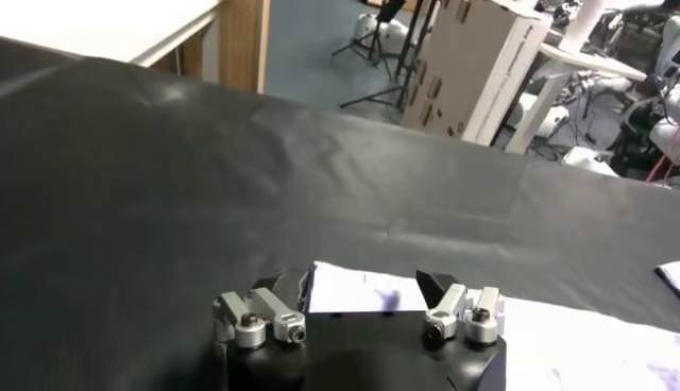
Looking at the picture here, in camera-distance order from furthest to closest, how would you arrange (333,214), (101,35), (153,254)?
(101,35), (333,214), (153,254)

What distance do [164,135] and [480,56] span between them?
1.129m

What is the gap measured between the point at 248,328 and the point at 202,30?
92.5 centimetres

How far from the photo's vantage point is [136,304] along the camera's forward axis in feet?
0.646

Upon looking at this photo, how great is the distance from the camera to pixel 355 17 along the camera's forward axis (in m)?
4.450

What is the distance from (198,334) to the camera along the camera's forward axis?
192 mm

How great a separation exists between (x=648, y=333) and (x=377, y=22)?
3.433 meters

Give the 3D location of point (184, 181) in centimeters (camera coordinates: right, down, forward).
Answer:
(-12.7, -1.2, 28.3)

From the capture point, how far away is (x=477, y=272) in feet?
0.912

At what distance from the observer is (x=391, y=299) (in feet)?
0.794

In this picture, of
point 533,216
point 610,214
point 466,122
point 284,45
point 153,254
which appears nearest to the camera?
point 153,254

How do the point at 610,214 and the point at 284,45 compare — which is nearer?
the point at 610,214

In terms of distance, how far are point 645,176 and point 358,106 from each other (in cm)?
166.6

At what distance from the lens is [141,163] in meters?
0.288

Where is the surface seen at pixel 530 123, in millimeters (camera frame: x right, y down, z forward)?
(765, -292, 1394)

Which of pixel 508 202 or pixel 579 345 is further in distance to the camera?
pixel 508 202

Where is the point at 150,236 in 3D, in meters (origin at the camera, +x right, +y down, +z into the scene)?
(-0.129, 0.027, 0.234)

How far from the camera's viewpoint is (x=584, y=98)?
362.2 centimetres

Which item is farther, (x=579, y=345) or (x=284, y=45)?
(x=284, y=45)

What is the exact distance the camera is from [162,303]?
201 mm

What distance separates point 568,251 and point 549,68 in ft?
3.751

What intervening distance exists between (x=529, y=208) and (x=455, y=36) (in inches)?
47.87

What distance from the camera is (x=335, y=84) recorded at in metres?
2.645
